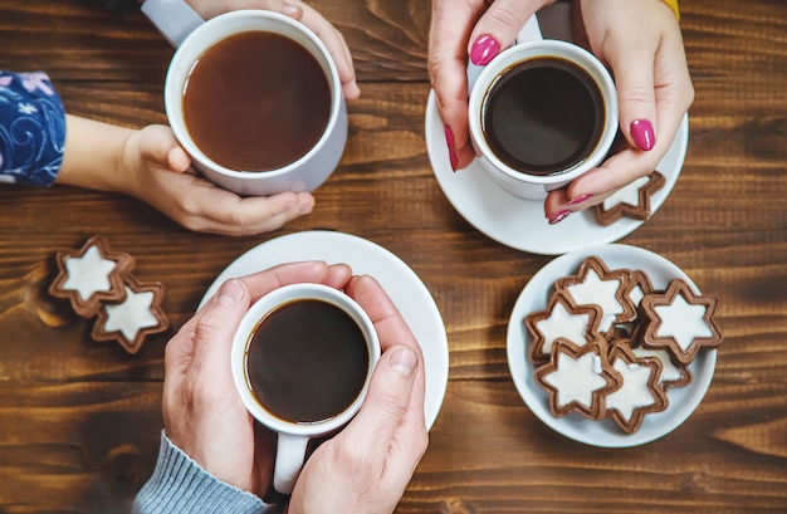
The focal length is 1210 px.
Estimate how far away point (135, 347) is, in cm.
72.7
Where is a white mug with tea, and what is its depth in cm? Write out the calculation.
Position in the image: (302, 368)
Edges: (282, 492), (317, 285)
Size in the image = √((317 - 282)² + (492 - 285)²) = 210 px
Actual size ≈ 11.2 cm
Depth = focal length × actual size / size in the image = 1210 × 11.2 / 210 = 64.5 cm
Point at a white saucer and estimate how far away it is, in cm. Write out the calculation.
Position in the image: (531, 214)
Edges: (443, 191), (654, 211)
Size in the image = √((654 - 443)² + (211 - 191)²) = 212 px
Actual size ≈ 12.5 cm
Depth = focal length × actual size / size in the image = 1210 × 12.5 / 212 = 71.3 cm
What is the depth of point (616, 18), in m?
0.661
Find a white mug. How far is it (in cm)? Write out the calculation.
Position in the image: (272, 421)
Edges: (282, 492), (309, 283)
Size in the image = √((309 - 282)² + (492 - 283)²) = 211 px
Actual size ≈ 11.0 cm
Depth = focal length × actual size / size in the image = 1210 × 11.0 / 211 = 63.1 cm
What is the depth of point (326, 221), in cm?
74.1
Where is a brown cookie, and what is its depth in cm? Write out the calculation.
Position in the image: (680, 322)
Edges: (643, 298), (717, 346)
Size in the image = √((717 - 643)² + (346 - 298)²) = 88 px
Actual size ≈ 5.1 cm
Depth = focal length × actual size / size in the image = 1210 × 5.1 / 88 = 70.1 cm
